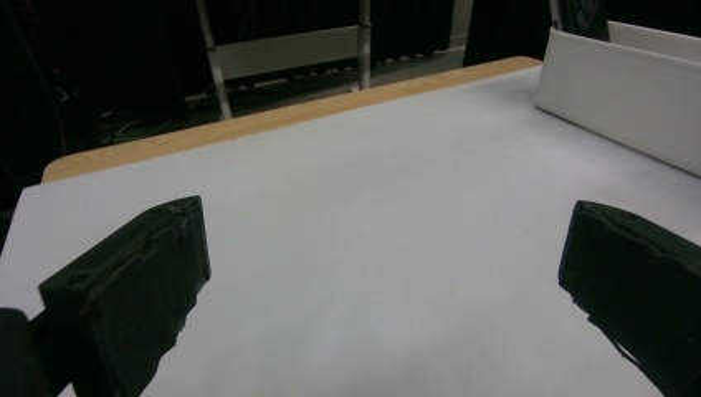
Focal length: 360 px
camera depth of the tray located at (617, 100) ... 37.3 cm
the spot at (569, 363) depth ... 20.0 cm
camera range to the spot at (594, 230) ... 7.9 cm
